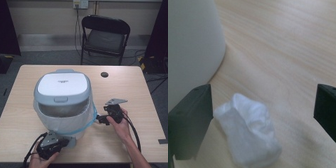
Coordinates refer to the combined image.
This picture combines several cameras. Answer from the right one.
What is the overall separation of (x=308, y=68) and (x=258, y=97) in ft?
0.198

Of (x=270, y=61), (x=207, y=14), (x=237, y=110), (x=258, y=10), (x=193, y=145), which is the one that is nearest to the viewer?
(x=193, y=145)

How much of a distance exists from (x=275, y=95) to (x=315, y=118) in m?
0.051

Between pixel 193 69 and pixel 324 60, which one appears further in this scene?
pixel 324 60

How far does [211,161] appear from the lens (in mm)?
125

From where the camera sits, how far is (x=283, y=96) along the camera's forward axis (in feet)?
0.488

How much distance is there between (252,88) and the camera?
158 mm

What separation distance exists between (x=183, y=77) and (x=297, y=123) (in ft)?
0.345

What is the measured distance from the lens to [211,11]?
0.137 metres

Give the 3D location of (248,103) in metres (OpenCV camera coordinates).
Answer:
(-0.002, 0.014, 0.113)

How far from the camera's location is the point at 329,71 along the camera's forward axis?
15.6 centimetres

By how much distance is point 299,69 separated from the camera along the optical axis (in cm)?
16.2

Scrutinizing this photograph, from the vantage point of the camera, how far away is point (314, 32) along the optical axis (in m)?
0.188

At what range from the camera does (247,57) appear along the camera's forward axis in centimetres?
18.0

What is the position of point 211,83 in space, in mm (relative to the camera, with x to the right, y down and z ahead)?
(-44, 0, 168)

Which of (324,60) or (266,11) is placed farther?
(266,11)
